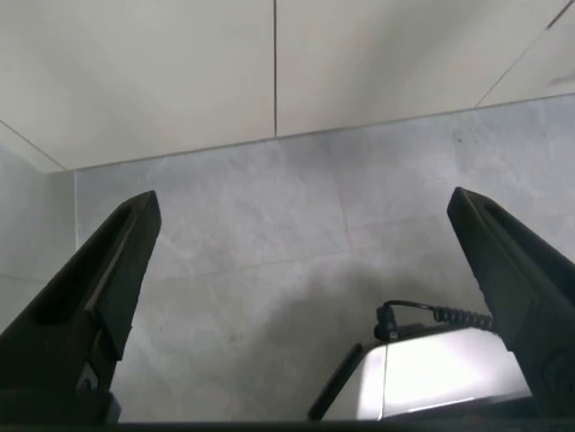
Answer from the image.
Give me the depth of pixel [58, 23]. Measure in cm. Format: JSON
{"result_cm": 42.5}
Pixel [212, 138]: more than 60 centimeters from the lens or not? Format: JSON
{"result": true}
Ranking pixel [207, 331] and pixel [544, 117] by distance from the camera, which comes out farther? Format: JSON
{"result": "pixel [544, 117]"}
Find the distance between pixel [382, 190] and the camera. Measure in cm. Format: JSON
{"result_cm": 87.4}
Could you estimate how far pixel [471, 144] is from the camera (cm)? Format: JSON
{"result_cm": 91.7}
How far is pixel [230, 19] from where the picture was taken (cm)? Format: JSON
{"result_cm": 46.6}
Length of the straight line joining pixel [230, 19] and pixel [544, 117] (cm)? Format: JSON
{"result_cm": 86.2}
